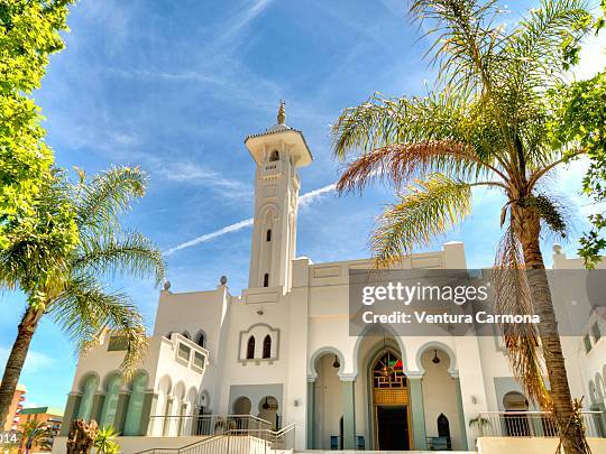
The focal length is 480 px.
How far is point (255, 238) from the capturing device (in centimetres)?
2544

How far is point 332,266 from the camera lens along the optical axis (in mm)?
20867

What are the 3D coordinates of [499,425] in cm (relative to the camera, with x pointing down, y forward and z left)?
(675, 1642, -669)

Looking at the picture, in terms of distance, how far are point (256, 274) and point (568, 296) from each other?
549 inches

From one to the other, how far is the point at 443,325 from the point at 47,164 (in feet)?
52.8

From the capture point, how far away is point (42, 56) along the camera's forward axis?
24.0 feet

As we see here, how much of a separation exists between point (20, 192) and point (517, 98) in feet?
24.4

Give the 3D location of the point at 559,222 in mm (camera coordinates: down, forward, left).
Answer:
(-71, 7702, -4069)

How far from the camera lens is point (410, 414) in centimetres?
1901

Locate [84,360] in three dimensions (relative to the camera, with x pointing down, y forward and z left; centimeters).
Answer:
(474, 1664, 774)

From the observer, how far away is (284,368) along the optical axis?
64.6ft

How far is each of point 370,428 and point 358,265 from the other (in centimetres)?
654

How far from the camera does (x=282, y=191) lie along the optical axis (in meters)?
26.0

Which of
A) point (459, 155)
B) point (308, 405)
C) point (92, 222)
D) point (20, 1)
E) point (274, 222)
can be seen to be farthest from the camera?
point (274, 222)

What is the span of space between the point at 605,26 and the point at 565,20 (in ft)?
3.93

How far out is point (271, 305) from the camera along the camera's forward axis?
2117cm

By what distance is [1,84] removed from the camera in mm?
6049

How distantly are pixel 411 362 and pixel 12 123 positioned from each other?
1624 cm

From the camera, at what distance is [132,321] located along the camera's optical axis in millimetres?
11725

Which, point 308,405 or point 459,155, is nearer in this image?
point 459,155

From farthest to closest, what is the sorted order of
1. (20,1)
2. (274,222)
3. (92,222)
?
1. (274,222)
2. (92,222)
3. (20,1)

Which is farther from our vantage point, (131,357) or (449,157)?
(131,357)
